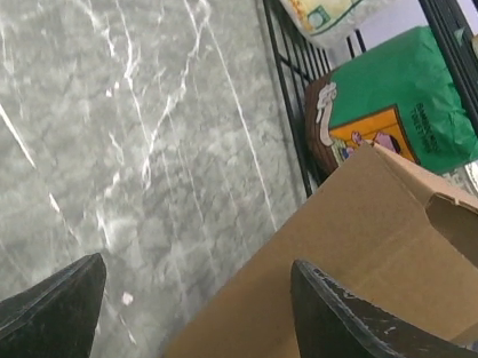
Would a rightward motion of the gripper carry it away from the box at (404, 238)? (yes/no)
No
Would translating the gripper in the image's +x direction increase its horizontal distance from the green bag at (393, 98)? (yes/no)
No
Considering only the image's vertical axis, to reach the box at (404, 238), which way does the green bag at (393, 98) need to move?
Down
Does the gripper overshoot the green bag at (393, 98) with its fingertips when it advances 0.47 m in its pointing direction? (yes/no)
Yes
